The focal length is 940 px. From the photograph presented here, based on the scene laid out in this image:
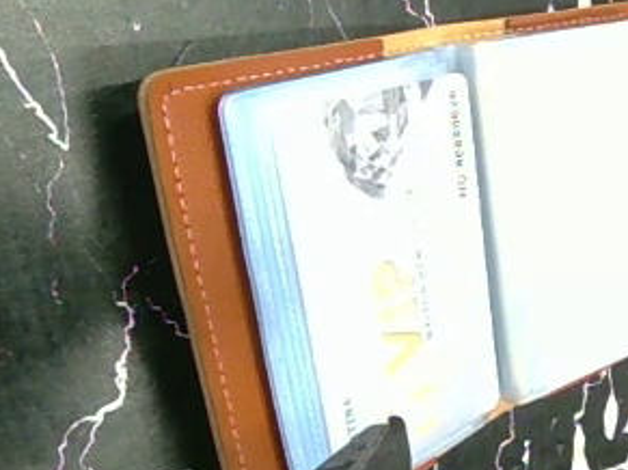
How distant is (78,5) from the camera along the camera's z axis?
186 millimetres

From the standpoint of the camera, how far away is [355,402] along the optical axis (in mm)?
208

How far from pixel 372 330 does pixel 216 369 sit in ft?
0.123

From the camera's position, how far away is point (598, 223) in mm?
245

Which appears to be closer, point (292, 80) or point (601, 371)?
point (292, 80)

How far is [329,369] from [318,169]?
4.3 cm

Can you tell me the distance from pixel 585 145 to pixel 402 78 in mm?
61

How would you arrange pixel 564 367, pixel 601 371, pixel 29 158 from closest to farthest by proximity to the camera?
pixel 29 158 < pixel 564 367 < pixel 601 371

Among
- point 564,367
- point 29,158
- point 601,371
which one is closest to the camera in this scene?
point 29,158

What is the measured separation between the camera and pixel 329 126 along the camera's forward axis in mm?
194

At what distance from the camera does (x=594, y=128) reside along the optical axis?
240mm

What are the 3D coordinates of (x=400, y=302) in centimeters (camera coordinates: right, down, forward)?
(2.0, 1.5, 21.2)

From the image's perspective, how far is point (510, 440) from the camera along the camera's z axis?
25.9 cm

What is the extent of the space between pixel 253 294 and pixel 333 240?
0.069ft

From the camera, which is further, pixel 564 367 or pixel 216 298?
pixel 564 367

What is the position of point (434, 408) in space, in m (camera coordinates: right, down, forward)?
(0.029, 0.042, 0.223)

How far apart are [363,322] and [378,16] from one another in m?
0.069

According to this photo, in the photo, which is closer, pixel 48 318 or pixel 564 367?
pixel 48 318

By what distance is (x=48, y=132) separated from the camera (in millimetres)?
186

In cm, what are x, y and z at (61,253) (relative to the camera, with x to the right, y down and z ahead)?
(-4.6, 0.4, 19.0)

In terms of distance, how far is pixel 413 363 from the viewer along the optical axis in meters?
0.217

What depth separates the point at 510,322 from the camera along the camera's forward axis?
0.236 m

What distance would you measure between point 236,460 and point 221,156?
6.0 cm
